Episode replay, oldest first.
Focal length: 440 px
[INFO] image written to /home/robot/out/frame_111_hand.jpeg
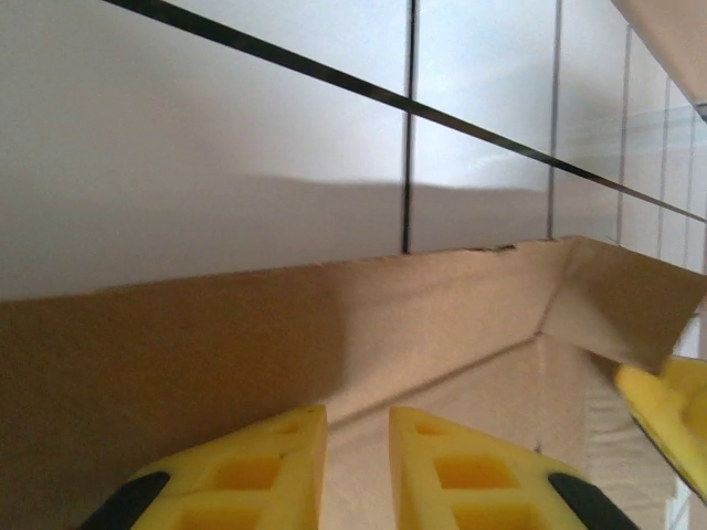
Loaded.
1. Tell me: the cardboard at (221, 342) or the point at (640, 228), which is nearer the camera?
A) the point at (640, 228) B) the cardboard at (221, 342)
B) the cardboard at (221, 342)
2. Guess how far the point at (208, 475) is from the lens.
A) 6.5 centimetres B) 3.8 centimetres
A) 6.5 centimetres
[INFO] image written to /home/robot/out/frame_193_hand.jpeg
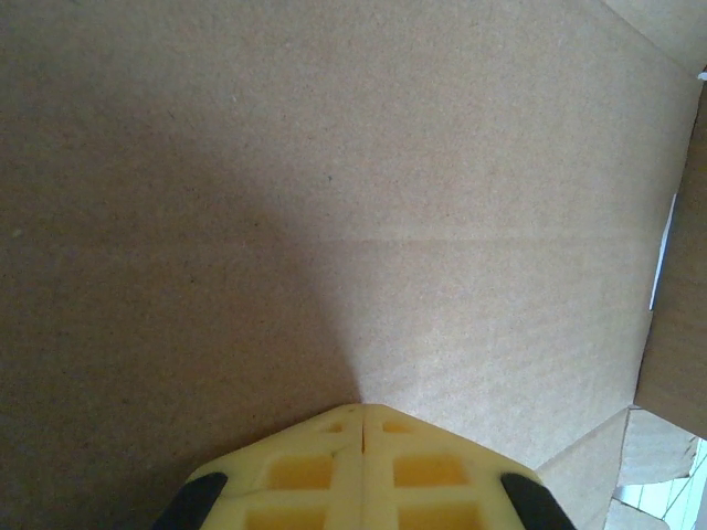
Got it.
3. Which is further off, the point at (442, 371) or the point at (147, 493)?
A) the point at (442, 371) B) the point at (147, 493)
A) the point at (442, 371)
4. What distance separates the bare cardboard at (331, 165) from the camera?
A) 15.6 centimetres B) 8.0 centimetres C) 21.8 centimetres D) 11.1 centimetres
B) 8.0 centimetres
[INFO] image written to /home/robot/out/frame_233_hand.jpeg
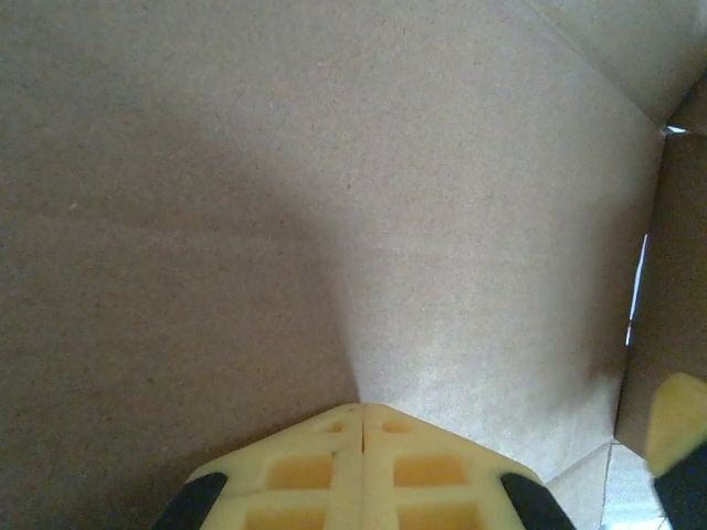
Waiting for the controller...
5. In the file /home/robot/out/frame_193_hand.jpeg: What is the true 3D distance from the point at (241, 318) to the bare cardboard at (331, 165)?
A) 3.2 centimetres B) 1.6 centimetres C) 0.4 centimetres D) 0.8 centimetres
A) 3.2 centimetres
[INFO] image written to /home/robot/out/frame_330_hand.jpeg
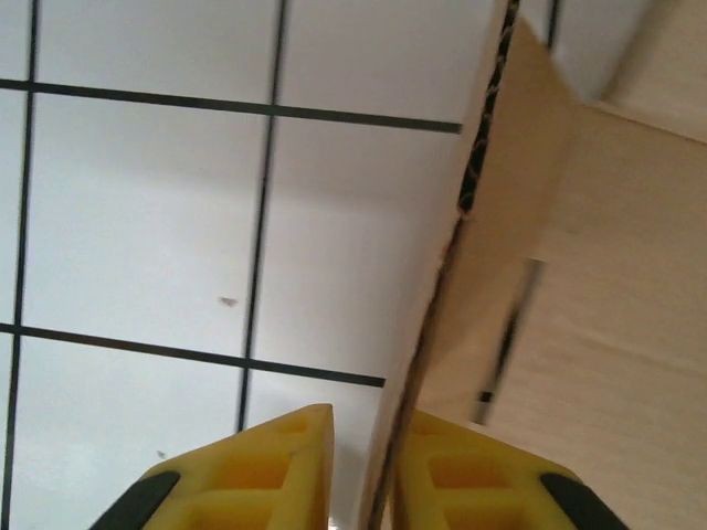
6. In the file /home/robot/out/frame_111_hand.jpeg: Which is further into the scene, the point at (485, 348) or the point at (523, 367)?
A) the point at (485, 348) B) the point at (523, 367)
B) the point at (523, 367)
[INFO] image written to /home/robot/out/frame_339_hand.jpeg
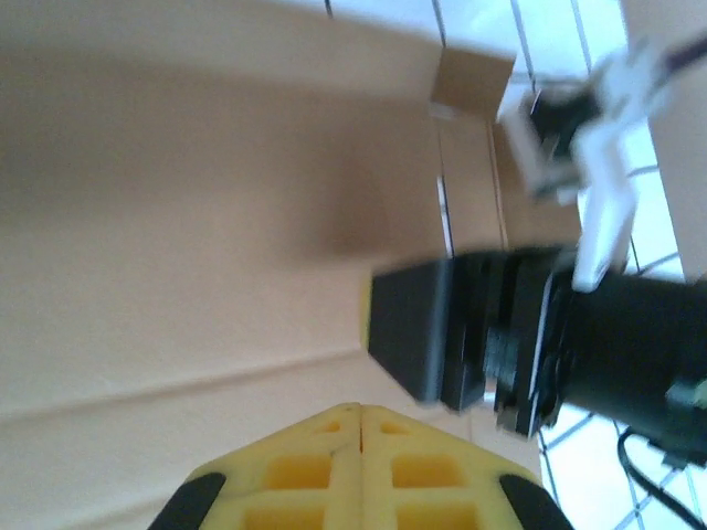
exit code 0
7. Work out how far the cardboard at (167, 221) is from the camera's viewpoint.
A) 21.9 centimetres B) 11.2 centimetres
A) 21.9 centimetres
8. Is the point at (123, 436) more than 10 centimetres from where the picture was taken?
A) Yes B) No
A) Yes
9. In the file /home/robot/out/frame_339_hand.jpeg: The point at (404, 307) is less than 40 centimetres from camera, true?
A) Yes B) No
A) Yes
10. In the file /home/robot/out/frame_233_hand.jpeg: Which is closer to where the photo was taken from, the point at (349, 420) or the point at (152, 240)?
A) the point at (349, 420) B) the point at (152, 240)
B) the point at (152, 240)
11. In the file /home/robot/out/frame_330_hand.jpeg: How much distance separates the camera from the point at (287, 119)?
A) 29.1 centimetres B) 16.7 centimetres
B) 16.7 centimetres
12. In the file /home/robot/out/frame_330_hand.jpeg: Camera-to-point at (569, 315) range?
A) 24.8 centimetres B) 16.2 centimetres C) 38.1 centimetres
B) 16.2 centimetres
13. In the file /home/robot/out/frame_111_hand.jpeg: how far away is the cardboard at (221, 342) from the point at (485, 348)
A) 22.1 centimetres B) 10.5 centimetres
B) 10.5 centimetres
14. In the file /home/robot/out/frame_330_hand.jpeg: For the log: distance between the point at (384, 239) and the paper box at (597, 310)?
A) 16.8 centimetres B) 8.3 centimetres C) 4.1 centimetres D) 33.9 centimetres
B) 8.3 centimetres
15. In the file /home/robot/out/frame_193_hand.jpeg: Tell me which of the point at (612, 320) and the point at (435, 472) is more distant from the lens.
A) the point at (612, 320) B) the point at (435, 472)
A) the point at (612, 320)
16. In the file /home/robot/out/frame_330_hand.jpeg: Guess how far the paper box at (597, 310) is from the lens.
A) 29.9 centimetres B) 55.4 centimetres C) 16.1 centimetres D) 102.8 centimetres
C) 16.1 centimetres
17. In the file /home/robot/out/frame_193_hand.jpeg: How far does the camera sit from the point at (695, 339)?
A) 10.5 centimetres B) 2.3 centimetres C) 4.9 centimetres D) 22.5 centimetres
D) 22.5 centimetres
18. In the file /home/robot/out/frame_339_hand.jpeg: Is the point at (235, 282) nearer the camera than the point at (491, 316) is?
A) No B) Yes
A) No
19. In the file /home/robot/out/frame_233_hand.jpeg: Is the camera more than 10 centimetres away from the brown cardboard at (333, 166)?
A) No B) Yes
A) No
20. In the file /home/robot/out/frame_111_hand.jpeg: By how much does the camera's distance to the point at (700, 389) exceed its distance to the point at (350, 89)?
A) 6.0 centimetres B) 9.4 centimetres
A) 6.0 centimetres
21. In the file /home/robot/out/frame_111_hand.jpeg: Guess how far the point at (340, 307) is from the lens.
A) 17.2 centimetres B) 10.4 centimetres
B) 10.4 centimetres
